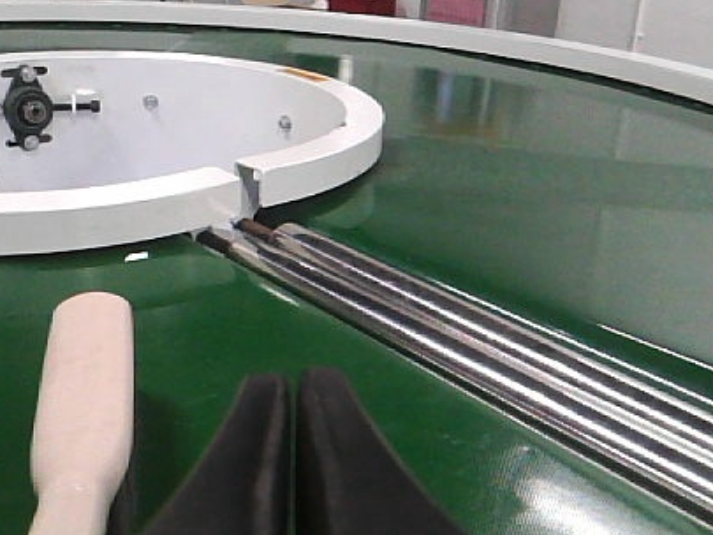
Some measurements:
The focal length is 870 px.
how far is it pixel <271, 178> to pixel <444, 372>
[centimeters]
roughly 25.7 centimeters
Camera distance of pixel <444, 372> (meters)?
roughly 0.493 meters
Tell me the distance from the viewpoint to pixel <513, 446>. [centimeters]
roughly 43.3 centimeters
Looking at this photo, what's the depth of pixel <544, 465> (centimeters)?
roughly 42.1 centimeters
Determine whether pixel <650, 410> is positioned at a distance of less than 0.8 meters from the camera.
yes
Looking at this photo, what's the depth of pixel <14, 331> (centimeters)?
roughly 49.5 centimeters
